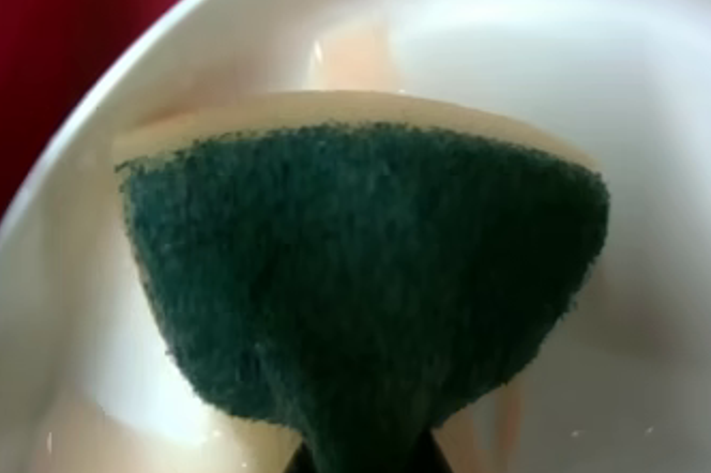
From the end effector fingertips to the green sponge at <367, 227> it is 1.5 in.
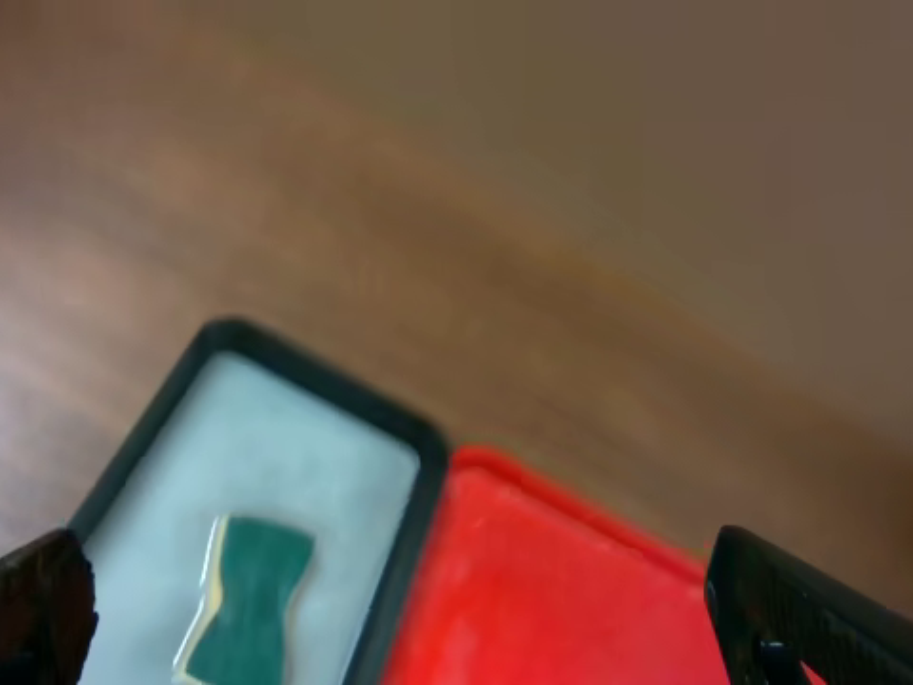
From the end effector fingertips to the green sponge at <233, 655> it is 11.6 in.
